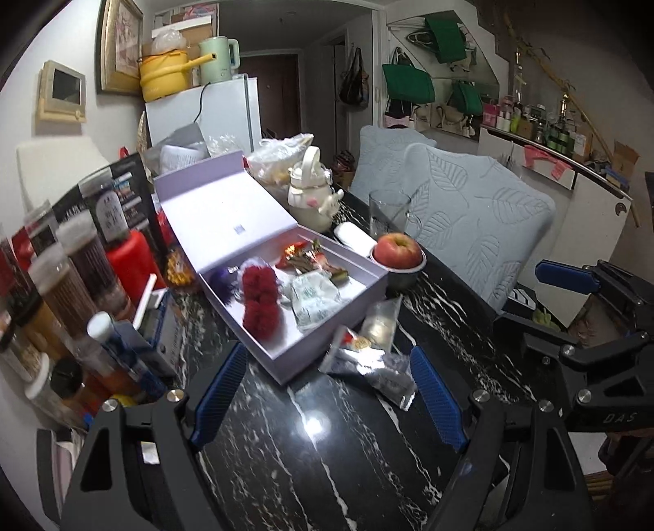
From where this photo was taken, how far away is the spot at (x=138, y=332)? A rough figure will do. Say it as you would aloud.
Ten inches.
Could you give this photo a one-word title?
Countertop
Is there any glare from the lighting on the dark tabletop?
Yes, a bright reflected spot
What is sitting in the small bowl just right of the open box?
A red apple
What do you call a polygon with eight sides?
A polygon with eight sides is called an octagon.
I want to know how far the open lavender box at (x=294, y=360) is from the camera. A rough figure will do. Say it as you would aloud.
Eleven inches.
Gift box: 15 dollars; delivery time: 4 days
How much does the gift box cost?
15 dollars
